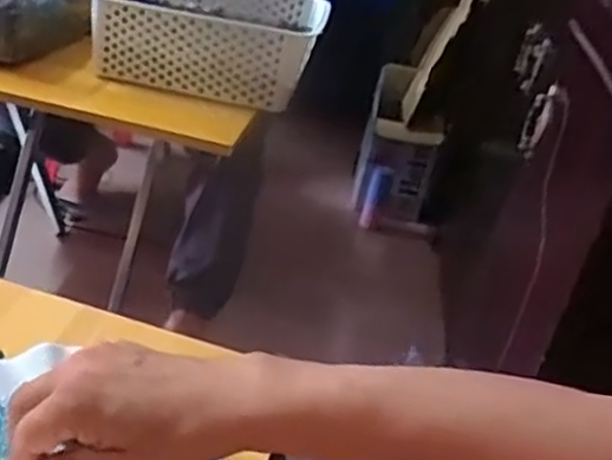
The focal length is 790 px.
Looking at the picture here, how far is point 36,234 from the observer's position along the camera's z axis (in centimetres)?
157.1

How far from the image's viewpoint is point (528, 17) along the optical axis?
1.56 m

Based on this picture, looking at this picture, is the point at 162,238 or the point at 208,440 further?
the point at 162,238

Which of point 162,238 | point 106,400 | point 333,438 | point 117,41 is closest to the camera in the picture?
point 106,400

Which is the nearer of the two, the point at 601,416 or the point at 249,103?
the point at 601,416

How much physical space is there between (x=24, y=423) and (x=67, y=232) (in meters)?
1.26

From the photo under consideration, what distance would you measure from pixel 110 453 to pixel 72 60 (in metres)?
0.81

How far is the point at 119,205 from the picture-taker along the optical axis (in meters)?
1.73

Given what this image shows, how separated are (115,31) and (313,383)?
72.0cm

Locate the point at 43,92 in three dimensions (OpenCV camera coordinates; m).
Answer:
(-0.335, -0.176, 0.966)

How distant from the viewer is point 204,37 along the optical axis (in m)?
1.01

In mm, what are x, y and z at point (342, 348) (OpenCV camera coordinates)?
(65, 243, 1673)

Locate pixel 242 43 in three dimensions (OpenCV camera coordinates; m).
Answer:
(-0.083, -0.237, 1.010)

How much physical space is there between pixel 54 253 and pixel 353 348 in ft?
2.13

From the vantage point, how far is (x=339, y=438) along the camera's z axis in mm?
422

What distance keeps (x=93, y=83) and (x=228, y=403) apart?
725 mm

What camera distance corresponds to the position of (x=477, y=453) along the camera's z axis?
43.2 centimetres

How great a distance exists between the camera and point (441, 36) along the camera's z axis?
1.96 meters

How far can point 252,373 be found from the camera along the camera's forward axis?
421 millimetres

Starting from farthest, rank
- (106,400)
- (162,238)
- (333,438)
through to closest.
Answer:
(162,238) → (333,438) → (106,400)

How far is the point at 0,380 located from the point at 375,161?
5.064ft

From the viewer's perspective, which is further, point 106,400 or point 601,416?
point 601,416

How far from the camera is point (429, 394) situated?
43.3 cm
